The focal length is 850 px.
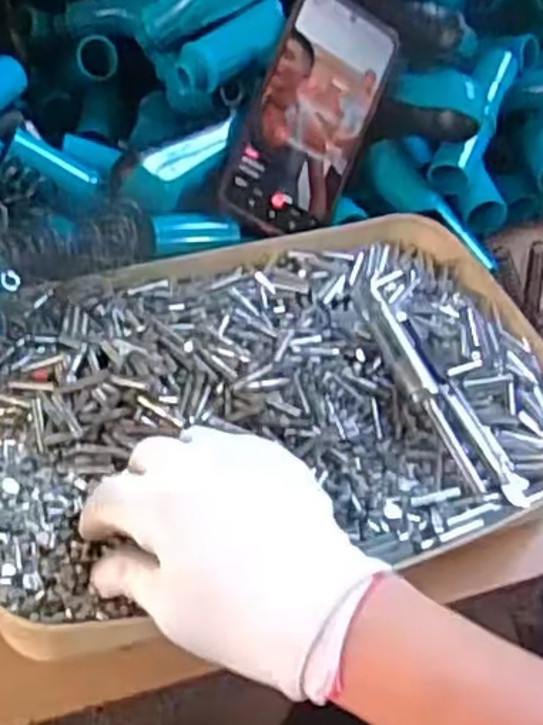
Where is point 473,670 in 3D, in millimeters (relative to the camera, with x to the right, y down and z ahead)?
(74, 114, 315)

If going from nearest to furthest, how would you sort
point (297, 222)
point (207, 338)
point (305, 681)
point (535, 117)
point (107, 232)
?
point (305, 681), point (207, 338), point (107, 232), point (297, 222), point (535, 117)

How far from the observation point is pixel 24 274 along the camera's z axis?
1.611 ft

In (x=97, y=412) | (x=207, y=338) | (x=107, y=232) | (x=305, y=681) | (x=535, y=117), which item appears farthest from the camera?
(x=535, y=117)

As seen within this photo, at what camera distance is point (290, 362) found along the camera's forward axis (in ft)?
1.530

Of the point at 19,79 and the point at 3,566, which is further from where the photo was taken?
the point at 19,79

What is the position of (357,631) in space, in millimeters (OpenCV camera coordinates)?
(30, 96, 303)

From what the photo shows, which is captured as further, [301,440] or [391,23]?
[391,23]

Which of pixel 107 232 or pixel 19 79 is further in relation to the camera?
pixel 19 79

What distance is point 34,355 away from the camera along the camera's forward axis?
1.470 feet

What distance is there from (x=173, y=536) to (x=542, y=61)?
553mm

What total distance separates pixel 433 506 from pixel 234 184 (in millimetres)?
241

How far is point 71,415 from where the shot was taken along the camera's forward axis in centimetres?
41.5

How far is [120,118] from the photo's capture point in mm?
661

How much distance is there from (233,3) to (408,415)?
0.984 feet

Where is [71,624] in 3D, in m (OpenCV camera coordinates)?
(-0.087, 0.115, 0.361)

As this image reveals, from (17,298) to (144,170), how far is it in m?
0.112

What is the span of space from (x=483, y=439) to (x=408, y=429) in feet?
0.131

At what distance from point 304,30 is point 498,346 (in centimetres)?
24.3

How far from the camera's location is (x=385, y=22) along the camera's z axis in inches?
23.46

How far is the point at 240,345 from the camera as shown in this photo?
46.3 centimetres

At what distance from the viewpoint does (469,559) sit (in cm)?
45.8

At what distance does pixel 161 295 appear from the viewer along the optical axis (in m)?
0.512
